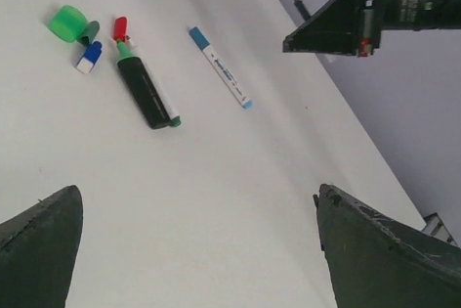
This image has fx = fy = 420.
**I need to line up with the pen caps at (68, 22). How far sideways? Use inches. A rough figure will do. Return JSON. Positive means right.**
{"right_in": -5}

**How far ahead of the fingertips, along the gripper's axis, is the pen caps at (68, 22)? Use inches. A rough figure will do. Return JSON.**
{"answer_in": 10}

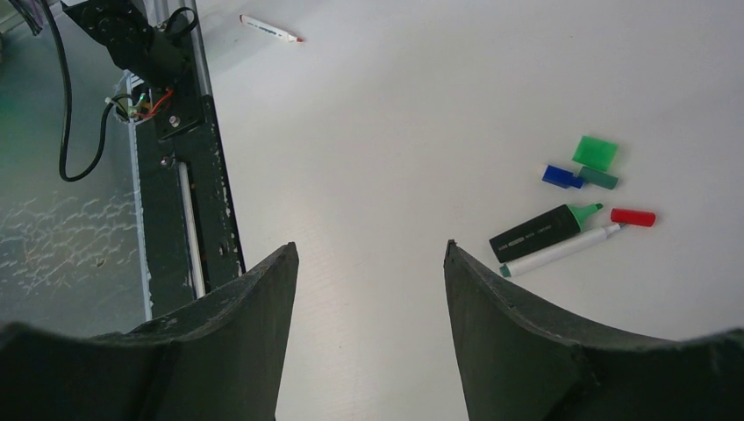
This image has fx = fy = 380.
**I need to line up with the blue cap at (561, 176). How far sideways? Use inches. A rough figure will do. Return JSON. Use signs: + is right.**
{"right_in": 7}

**How far ahead of the fingertips, along the gripper's axis, is the red cap at (633, 217)? Use inches. A rough figure will do. Return JSON.**
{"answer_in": 4}

